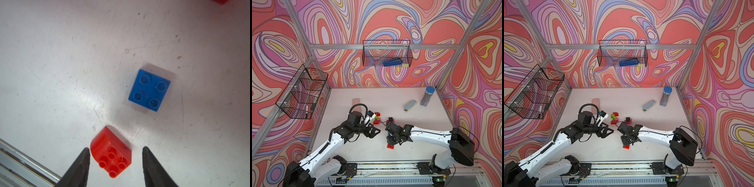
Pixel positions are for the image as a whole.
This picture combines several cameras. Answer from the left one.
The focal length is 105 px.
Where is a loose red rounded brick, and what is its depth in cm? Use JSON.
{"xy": [111, 160], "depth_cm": 12.6}
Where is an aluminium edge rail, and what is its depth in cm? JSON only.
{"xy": [12, 153], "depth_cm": 17.7}
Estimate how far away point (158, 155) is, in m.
0.14
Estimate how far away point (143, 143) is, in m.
0.14
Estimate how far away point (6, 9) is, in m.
0.14
